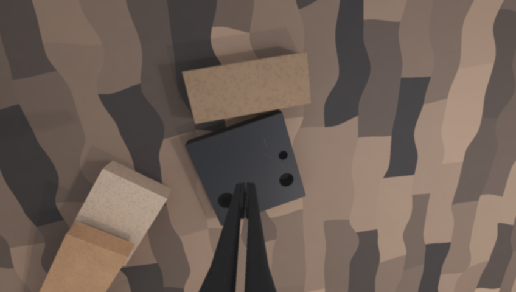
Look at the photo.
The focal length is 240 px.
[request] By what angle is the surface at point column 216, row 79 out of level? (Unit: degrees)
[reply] 0 degrees
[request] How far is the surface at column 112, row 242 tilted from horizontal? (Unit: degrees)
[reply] 80 degrees
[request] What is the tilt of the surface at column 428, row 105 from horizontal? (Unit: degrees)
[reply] 0 degrees
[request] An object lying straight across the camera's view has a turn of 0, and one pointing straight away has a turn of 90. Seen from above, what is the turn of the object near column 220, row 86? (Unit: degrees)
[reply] 9 degrees
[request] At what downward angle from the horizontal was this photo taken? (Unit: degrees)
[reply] 71 degrees
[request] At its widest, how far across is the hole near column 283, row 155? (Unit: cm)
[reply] 1 cm
